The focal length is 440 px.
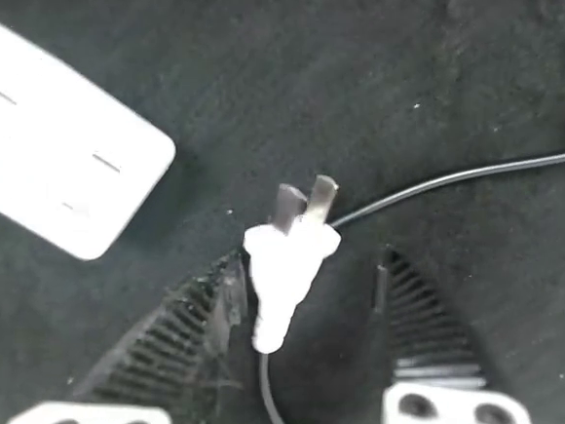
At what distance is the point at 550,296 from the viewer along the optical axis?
0.144 metres

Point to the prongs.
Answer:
[320, 197]

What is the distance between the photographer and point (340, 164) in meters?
0.120

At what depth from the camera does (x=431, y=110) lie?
12.0cm

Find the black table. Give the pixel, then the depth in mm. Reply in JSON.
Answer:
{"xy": [485, 67], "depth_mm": 120}

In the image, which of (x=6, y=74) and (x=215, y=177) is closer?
(x=6, y=74)

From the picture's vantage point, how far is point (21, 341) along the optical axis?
12.0 centimetres

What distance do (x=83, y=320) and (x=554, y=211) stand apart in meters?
0.141

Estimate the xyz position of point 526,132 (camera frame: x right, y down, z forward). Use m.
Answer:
(0.070, -0.023, 0.127)

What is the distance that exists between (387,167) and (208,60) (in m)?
0.055

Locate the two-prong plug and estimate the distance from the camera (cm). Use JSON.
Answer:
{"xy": [282, 266], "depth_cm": 11.2}

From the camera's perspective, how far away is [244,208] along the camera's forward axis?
0.391 feet

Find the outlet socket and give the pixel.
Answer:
(56, 166)

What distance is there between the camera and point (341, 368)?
139mm

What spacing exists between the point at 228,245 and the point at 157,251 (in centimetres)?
1.9

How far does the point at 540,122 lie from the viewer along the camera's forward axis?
0.127m

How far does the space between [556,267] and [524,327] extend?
0.022 m

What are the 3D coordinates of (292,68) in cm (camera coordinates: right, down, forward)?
(0.3, -3.6, 11.1)

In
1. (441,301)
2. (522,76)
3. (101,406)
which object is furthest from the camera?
(522,76)

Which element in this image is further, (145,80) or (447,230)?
(447,230)

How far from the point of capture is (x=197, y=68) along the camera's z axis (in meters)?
0.108
